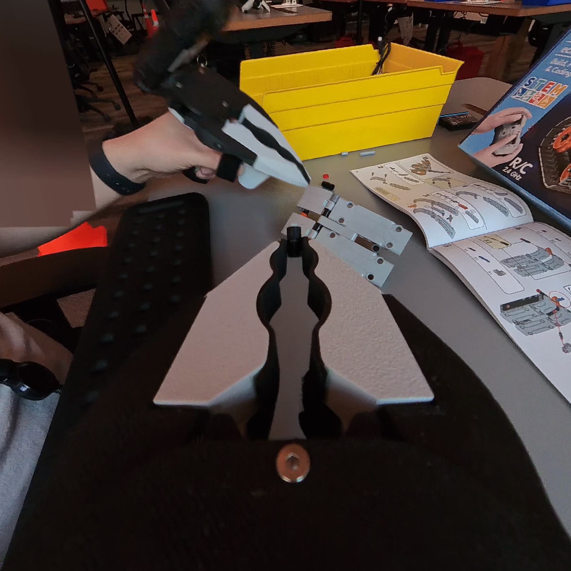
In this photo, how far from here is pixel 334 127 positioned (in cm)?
38.2

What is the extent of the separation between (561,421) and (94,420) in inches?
9.25

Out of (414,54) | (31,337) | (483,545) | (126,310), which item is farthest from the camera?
(414,54)

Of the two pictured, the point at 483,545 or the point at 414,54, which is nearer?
the point at 483,545

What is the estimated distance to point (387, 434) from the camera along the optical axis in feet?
0.21

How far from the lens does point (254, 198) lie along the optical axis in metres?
0.36

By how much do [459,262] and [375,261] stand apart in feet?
0.25

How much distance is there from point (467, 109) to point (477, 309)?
1.609ft

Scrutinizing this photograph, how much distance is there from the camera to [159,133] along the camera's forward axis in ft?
0.95

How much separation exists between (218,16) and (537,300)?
0.33 m

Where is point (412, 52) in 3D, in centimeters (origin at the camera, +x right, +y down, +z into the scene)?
(21.1, -38.8, 42.9)

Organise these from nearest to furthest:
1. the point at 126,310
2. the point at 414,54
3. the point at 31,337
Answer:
the point at 126,310
the point at 31,337
the point at 414,54

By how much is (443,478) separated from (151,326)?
0.682ft

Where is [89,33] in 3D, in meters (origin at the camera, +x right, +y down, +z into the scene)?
(-2.565, -3.334, 3.587)

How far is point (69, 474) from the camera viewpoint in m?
0.06

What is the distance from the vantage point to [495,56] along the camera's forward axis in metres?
2.58

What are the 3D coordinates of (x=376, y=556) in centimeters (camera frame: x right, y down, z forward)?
(1.3, 3.8, 4.3)

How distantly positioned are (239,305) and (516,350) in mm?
211

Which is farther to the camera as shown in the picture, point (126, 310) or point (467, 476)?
point (126, 310)

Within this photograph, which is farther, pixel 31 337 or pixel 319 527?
pixel 31 337

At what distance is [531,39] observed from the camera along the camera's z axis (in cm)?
219.7

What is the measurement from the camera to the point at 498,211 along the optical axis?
0.908 ft

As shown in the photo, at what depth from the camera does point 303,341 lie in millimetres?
219
